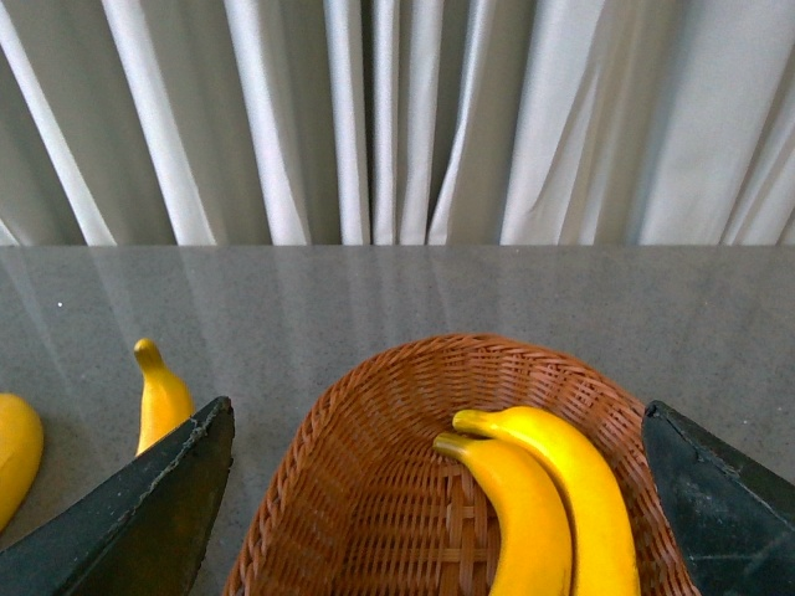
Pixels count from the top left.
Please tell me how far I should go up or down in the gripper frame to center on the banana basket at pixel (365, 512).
down by 0.216 m
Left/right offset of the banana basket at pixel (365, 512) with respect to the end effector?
left by 0.030 m
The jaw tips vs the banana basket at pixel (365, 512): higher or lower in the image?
higher
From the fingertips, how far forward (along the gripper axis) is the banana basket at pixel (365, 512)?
approximately 0.140 m
